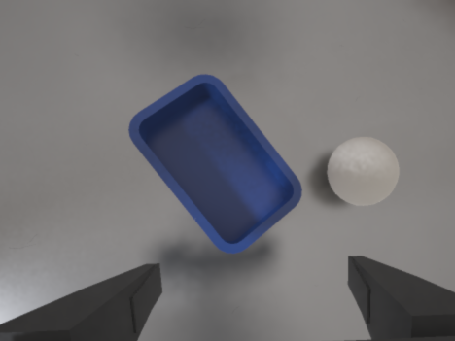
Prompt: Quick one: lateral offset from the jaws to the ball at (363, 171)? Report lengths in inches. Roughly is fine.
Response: About 3 in to the right.

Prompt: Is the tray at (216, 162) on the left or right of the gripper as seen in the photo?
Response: My answer: left.

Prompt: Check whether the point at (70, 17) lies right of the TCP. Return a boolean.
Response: false

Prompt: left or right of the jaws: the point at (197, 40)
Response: Hmm, left.

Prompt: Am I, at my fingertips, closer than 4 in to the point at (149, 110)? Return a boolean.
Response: false

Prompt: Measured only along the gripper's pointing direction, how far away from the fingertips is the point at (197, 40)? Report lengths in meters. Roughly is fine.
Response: Looks like 0.14 m.

